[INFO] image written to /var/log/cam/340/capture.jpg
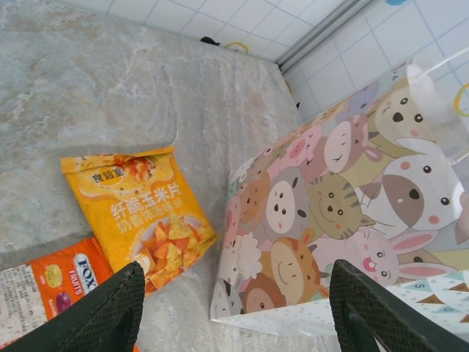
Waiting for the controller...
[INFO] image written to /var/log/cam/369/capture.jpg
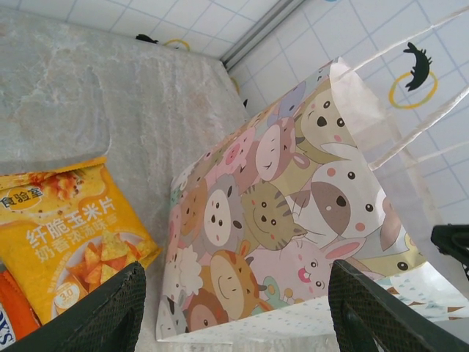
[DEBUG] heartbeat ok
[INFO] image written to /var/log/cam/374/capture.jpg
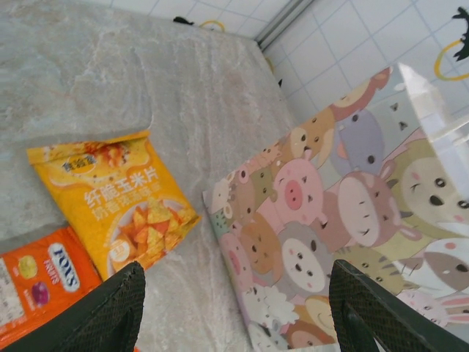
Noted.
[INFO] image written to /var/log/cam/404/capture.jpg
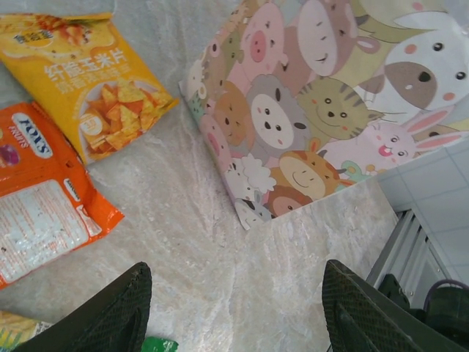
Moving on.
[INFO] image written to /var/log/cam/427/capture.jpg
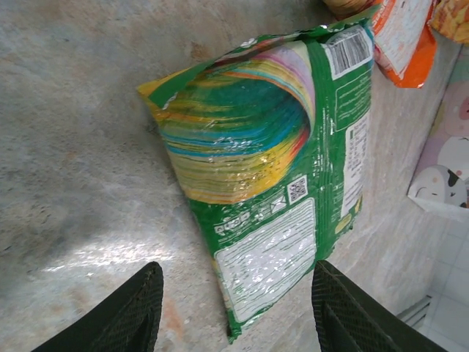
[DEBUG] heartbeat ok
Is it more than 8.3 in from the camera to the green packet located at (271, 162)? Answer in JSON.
{"value": false}
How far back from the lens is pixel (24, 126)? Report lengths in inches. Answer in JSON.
{"value_in": 3.3}
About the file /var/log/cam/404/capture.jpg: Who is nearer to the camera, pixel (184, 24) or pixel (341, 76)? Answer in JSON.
{"value": "pixel (341, 76)"}
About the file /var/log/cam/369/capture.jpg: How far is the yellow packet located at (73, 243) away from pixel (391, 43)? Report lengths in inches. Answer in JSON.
{"value_in": 24.1}
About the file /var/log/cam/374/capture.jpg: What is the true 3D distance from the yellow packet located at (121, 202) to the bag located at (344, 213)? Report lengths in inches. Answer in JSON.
{"value_in": 8.4}
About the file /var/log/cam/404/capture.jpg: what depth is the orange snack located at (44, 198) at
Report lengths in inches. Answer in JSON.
{"value_in": 8.8}
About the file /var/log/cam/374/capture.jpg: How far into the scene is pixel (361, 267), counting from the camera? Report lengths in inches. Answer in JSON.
{"value_in": 8.3}
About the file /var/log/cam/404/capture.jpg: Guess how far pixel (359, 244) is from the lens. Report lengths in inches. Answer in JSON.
{"value_in": 19.1}
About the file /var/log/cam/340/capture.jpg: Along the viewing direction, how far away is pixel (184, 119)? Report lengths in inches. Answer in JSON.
{"value_in": 16.4}
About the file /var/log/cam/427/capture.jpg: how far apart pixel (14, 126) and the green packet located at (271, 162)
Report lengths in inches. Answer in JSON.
{"value_in": 3.4}
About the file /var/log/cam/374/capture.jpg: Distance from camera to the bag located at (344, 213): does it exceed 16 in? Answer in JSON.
{"value": false}
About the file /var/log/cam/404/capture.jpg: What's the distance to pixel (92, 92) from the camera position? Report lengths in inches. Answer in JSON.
{"value_in": 10.8}
